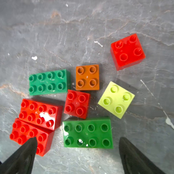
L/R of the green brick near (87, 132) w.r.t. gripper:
right
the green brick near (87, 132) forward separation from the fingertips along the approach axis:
0.024 m
